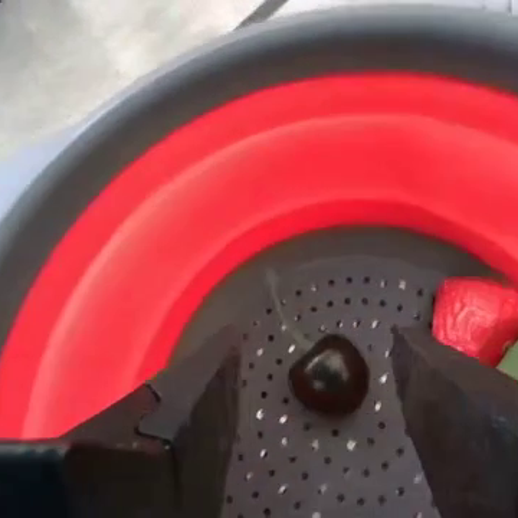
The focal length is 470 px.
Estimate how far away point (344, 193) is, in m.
0.151
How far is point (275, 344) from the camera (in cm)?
16.9
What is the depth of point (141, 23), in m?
1.797
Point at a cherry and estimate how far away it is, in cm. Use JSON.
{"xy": [328, 376], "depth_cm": 15.2}
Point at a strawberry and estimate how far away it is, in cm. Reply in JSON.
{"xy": [484, 317], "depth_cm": 13.3}
